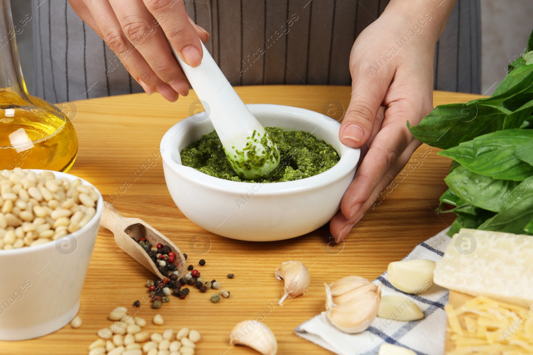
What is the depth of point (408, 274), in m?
0.916
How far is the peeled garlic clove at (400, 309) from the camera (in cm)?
89.8
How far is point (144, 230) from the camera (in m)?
0.945
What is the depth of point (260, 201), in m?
0.937
